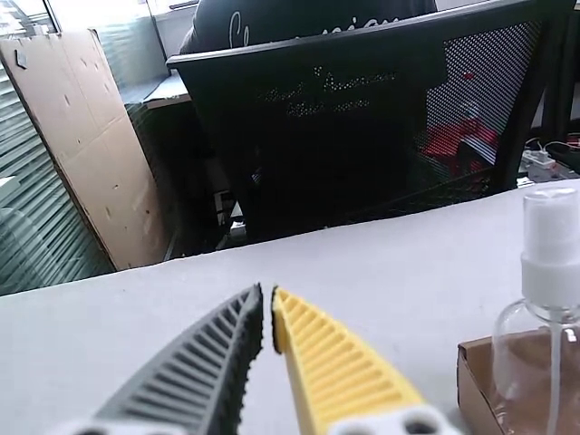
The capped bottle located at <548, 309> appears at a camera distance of 15.9 centimetres.
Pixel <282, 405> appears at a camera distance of 27.0 centimetres.
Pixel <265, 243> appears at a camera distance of 43.7 centimetres.
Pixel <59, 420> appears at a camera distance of 28.9 centimetres.
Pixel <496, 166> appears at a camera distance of 60.4 centimetres.
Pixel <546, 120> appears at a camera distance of 168.6 centimetres.
